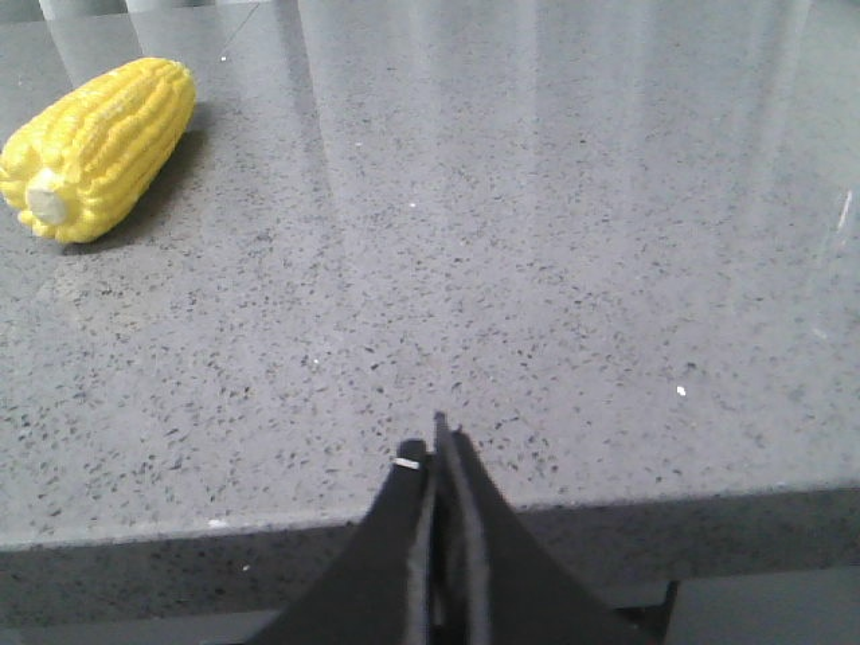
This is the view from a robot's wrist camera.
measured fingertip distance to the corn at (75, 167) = 221 mm.
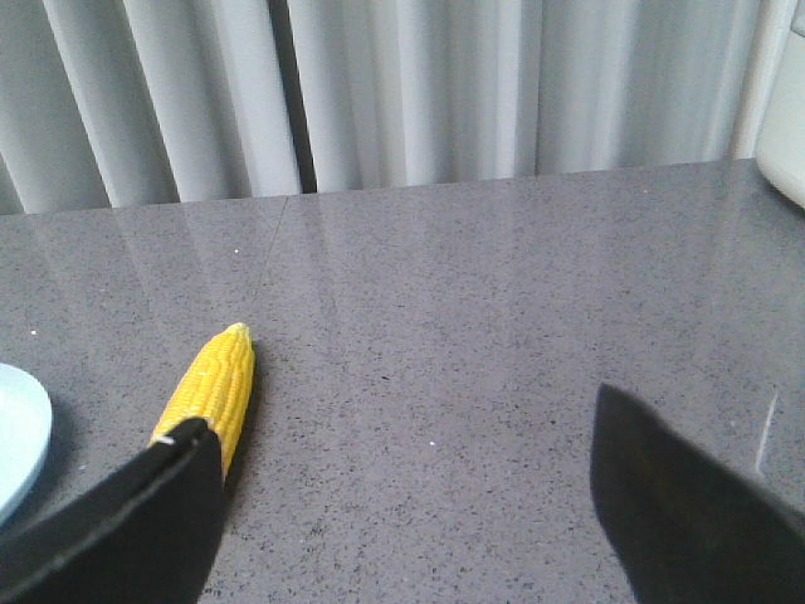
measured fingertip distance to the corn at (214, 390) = 312 mm.
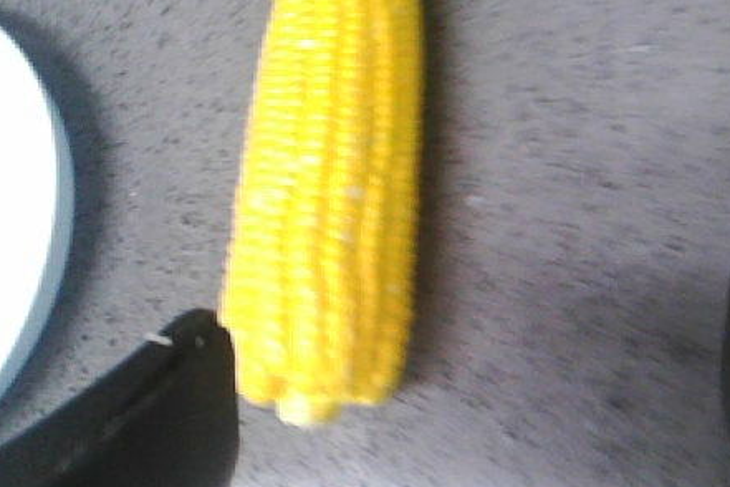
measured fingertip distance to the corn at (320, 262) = 100 mm.
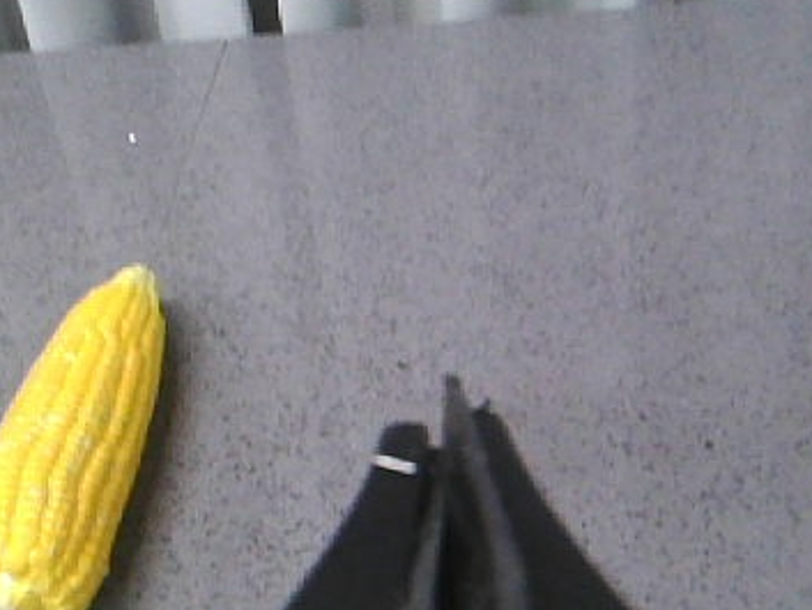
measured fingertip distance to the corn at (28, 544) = 271 mm.
